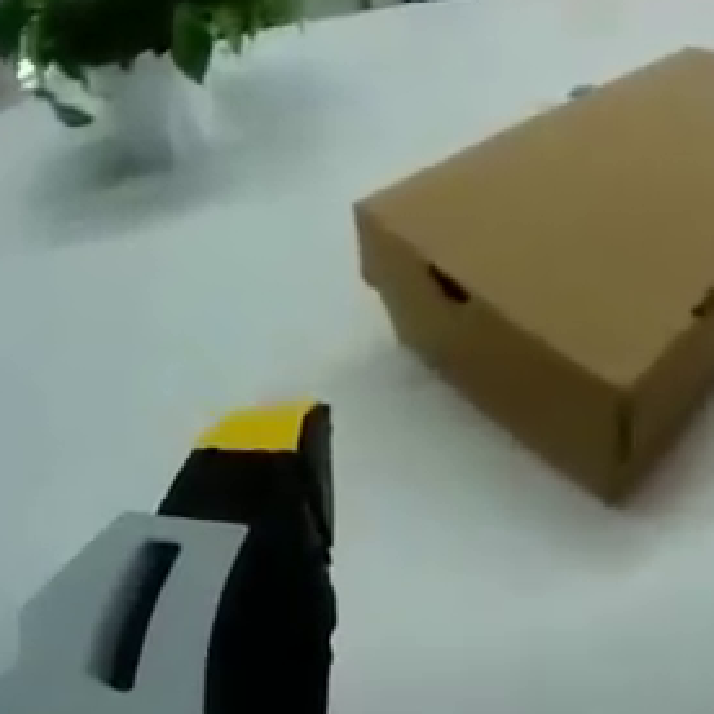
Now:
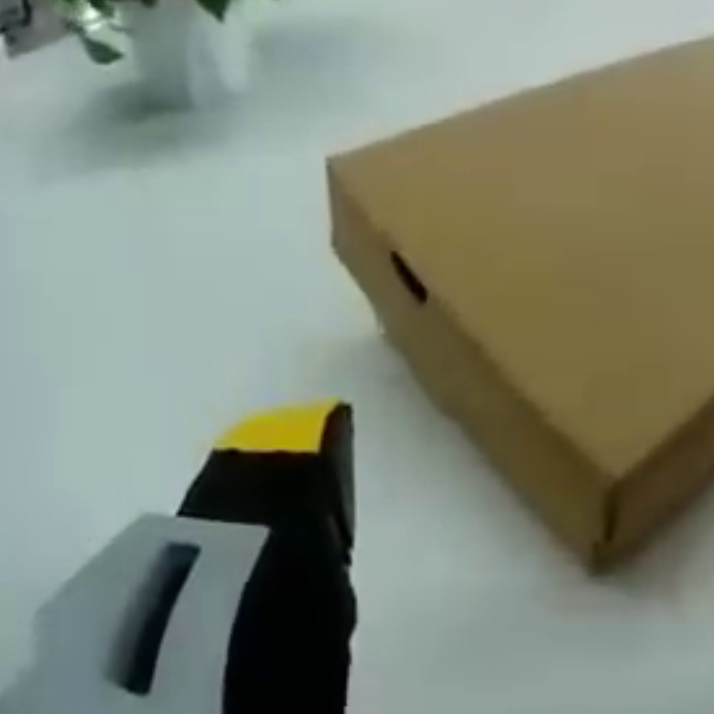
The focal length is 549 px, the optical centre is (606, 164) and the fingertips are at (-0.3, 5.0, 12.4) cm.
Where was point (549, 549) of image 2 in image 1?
[569, 495]
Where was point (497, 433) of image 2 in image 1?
[521, 399]
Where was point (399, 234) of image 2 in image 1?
[433, 252]
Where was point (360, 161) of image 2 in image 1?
[389, 202]
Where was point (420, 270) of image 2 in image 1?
[458, 276]
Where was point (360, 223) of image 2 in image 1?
[400, 253]
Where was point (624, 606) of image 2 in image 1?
[638, 528]
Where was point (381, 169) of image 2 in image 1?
[410, 207]
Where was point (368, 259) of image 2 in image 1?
[397, 281]
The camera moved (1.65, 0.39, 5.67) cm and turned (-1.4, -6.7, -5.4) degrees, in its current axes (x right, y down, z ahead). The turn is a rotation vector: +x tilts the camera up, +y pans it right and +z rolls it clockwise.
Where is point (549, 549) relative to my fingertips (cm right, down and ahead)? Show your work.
Match in image 1: (569, 495)
Lens distortion: too large to triangulate
Depth by eye ≈ 14.7 cm
Right of the camera ≈ -1.9 cm
Down from the camera ≈ 12.7 cm
Offset = (right, down, depth) − fingertips = (-1.9, 12.7, 14.7) − (-0.3, 5.0, 12.4) = (-1.6, 7.7, 2.3) cm
Would closing now pinch that exact spot? no
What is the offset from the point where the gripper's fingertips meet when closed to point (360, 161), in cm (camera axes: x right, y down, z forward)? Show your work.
Match in image 1: (389, 202)
Lens distortion: large, but it mostly cancels out here
With the camera's turn undone = (389, 202) rotated by (1.4, 6.7, 5.4) degrees = (458, 171)
Disparity in x = 458 − 360 = 98 px
Pixels from centre = 458 − 606 = -148 px
Depth = (focal length × move right − pixels from centre × move ahead) ÷ disparity = (549 × 1.65 − (-148) × 5.67) ÷ 98 = (905.85 − (-839.16)) ÷ 98 = 1745.01 ÷ 98 = 17.8 cm
Right of the camera ≈ -8.6 cm
Down from the camera ≈ -0.1 cm
Offset = (right, down, depth) − fingertips = (-8.6, -0.1, 17.8) − (-0.3, 5.0, 12.4) = (-8.3, -5.1, 5.4) cm
Would closing now pinch that exact spot? no
